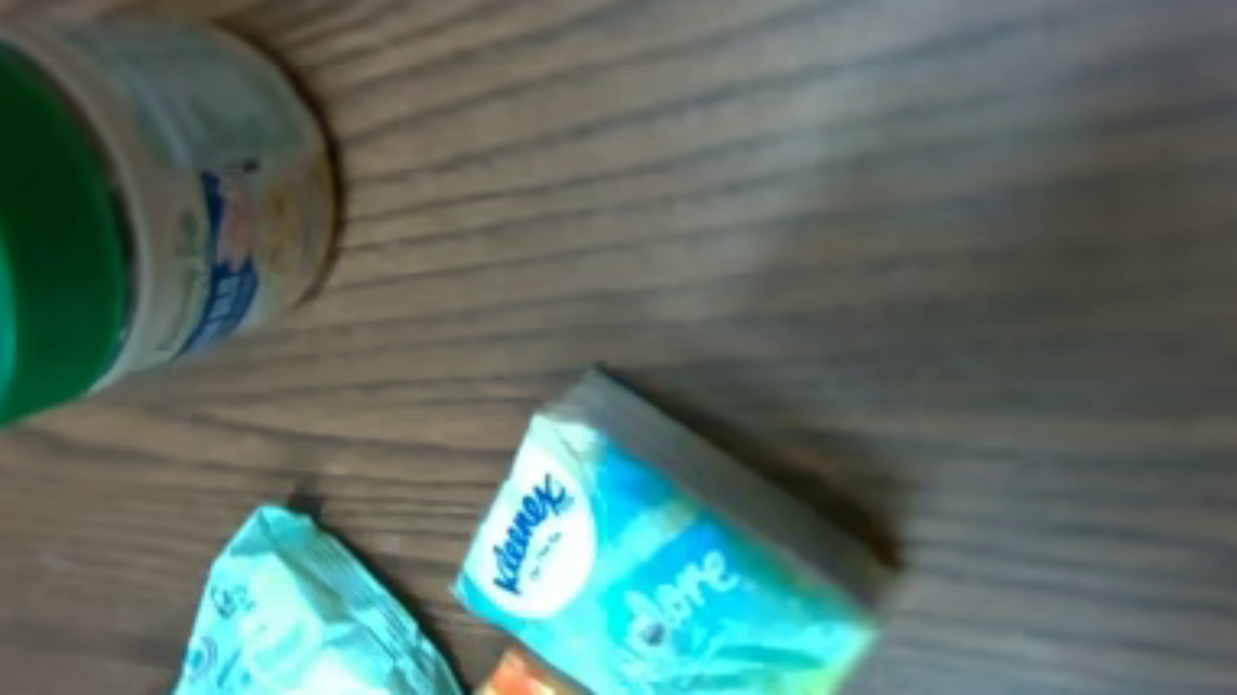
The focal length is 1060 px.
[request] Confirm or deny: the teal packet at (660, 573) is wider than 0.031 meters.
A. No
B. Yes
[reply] B.
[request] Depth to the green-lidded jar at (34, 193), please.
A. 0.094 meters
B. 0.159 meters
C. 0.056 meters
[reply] B.
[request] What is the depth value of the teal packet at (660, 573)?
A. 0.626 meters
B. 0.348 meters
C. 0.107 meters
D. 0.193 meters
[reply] D.
